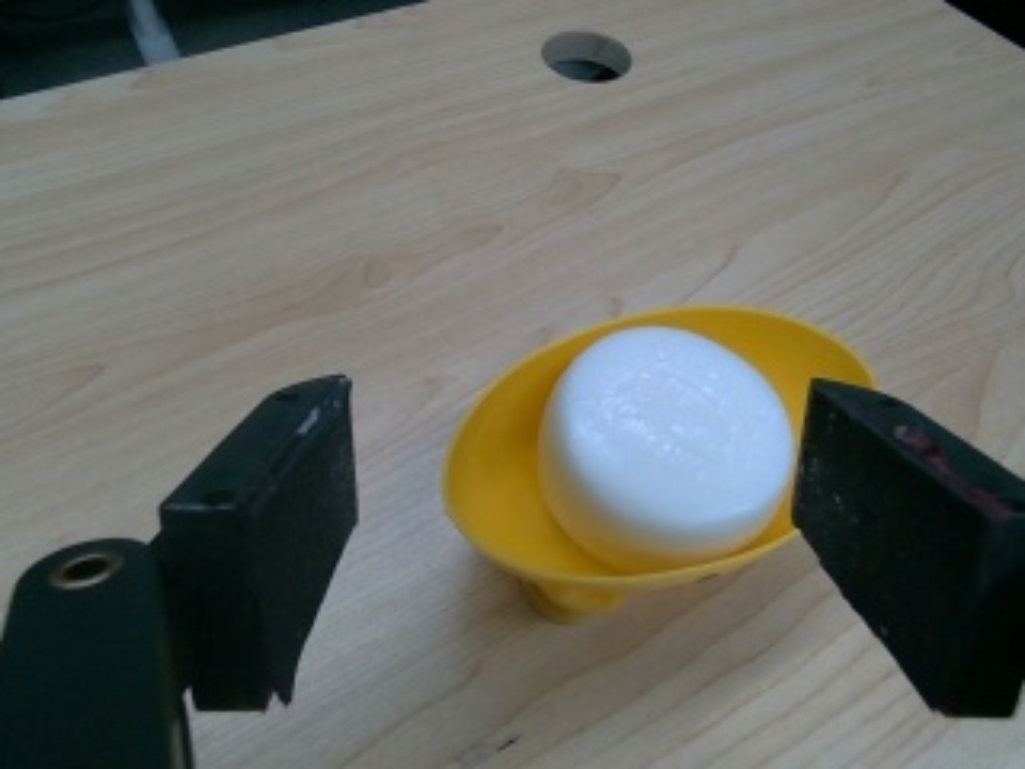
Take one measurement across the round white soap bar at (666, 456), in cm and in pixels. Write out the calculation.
Real size ~ 6.4 cm
Opposite edges: (666, 328), (666, 565)
Size in pixels = 565 - 328 = 237 px
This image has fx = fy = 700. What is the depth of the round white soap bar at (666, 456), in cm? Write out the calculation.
Distance from the camera = focal length * real size / size in pixels = 700 * 6.4 / 237 = 18.9 cm
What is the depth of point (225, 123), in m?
0.324
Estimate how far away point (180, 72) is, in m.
0.343
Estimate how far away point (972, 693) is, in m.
0.071
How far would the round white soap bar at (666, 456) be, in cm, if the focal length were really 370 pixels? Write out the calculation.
Distance from the camera = focal length * real size / size in pixels = 370 * 6.4 / 237 = 10.0 cm
